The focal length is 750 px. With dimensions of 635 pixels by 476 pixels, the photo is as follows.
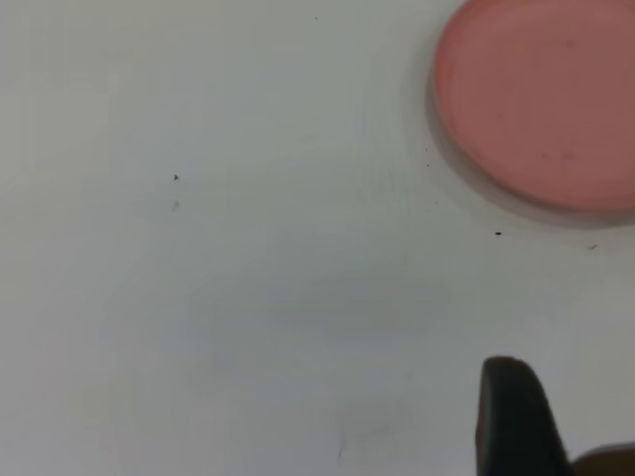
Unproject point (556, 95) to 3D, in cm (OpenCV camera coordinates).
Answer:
(16.0, -9.5, 49.9)

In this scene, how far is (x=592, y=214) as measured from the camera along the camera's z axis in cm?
45.8

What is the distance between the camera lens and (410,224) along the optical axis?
1.529 ft

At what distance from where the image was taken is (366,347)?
43.2 centimetres

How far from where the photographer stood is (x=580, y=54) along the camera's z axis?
0.513m

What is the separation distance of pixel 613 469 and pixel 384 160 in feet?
0.744

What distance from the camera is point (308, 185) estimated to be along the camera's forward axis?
1.590 ft

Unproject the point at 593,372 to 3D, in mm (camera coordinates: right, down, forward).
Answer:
(154, 75, 415)

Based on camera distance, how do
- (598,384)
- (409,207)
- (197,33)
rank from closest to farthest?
(598,384), (409,207), (197,33)

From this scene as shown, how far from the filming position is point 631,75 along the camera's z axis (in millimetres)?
502

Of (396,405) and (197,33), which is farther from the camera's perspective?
(197,33)

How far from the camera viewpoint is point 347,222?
0.470 metres

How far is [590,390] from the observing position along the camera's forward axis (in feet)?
1.348

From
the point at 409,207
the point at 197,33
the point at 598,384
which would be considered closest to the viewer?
the point at 598,384

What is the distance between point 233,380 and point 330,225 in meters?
0.112

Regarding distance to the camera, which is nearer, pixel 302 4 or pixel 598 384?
pixel 598 384

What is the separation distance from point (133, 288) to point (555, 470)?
0.397 metres

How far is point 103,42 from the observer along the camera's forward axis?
21.68 inches

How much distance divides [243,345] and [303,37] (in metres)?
0.230

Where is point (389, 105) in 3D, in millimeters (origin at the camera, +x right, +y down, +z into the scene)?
(49, -90, 508)

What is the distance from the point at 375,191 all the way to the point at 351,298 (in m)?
0.075

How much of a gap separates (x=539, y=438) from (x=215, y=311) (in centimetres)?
36.5

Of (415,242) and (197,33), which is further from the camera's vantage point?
(197,33)
